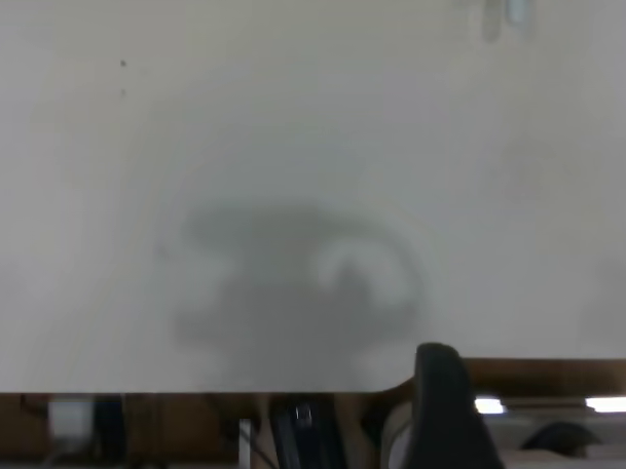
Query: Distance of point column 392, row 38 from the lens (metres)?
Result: 0.46 m
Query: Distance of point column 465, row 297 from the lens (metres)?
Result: 0.45 m
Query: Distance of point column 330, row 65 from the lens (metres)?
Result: 0.46 m
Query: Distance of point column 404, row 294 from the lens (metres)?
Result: 0.45 m
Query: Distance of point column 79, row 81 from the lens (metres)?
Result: 0.46 m
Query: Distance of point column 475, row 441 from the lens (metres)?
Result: 0.09 m
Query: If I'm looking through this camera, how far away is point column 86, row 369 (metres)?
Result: 0.46 m
